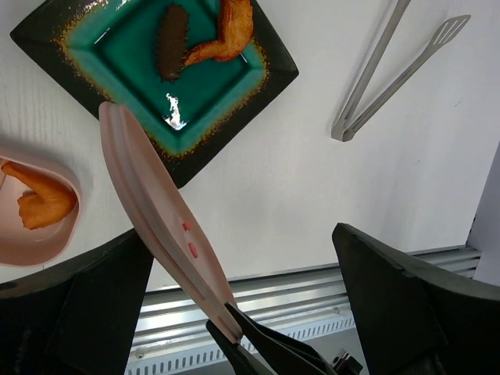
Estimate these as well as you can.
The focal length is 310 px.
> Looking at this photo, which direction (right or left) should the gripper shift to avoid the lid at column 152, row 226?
Right.
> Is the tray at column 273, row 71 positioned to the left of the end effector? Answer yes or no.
No.
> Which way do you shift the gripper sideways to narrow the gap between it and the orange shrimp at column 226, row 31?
Left.
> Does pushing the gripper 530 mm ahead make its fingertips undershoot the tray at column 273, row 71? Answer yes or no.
No.
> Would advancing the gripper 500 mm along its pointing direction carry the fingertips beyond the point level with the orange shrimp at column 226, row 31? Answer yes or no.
Yes.
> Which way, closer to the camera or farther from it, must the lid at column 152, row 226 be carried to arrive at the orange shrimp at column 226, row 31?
Farther.
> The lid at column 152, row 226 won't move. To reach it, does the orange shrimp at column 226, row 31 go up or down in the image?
Down.
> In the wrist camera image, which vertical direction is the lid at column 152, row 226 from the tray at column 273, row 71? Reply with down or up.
Down.
